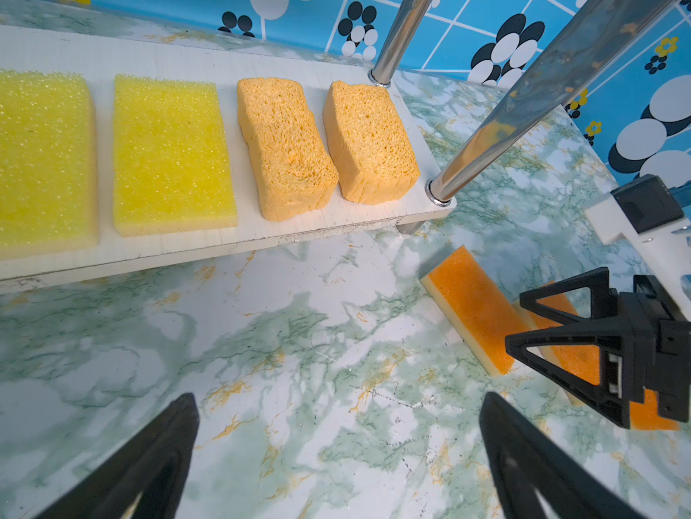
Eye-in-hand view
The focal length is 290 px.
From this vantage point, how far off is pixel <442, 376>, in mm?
293

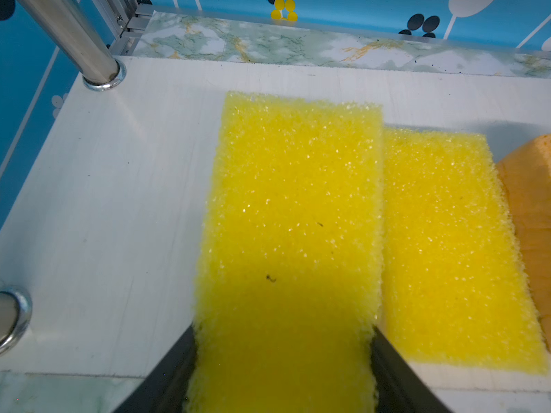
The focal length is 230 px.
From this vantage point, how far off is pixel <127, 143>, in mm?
158

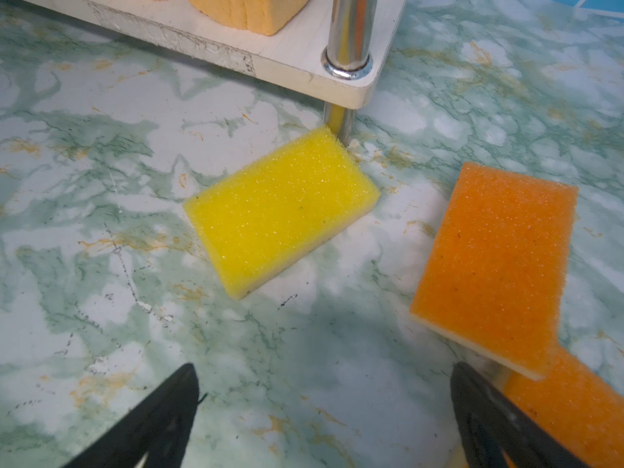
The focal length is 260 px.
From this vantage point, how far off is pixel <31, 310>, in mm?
171

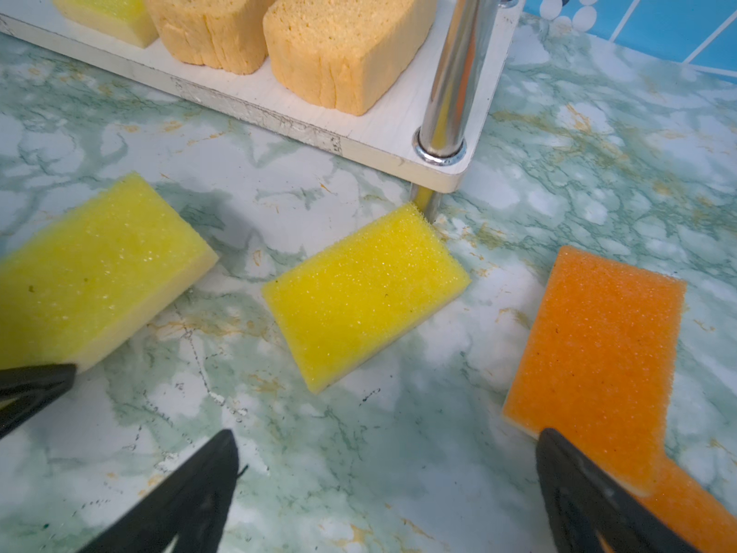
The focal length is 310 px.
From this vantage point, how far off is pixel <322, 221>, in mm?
235

